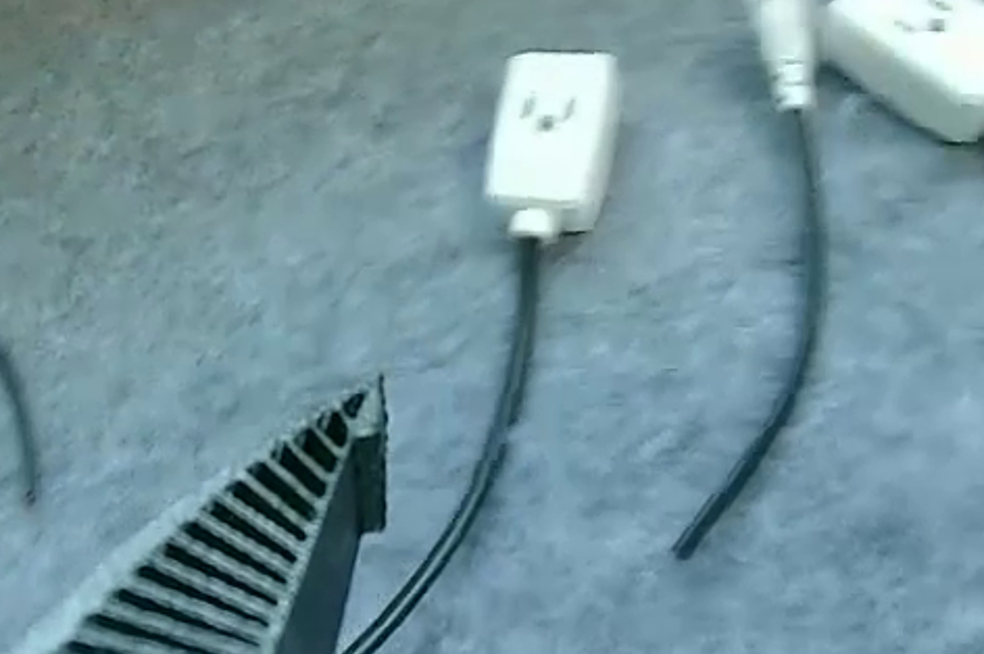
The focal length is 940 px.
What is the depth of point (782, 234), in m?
0.24
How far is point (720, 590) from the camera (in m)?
0.20
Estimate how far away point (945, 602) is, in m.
0.19
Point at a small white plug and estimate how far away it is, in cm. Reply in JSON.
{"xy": [782, 1], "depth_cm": 26.0}
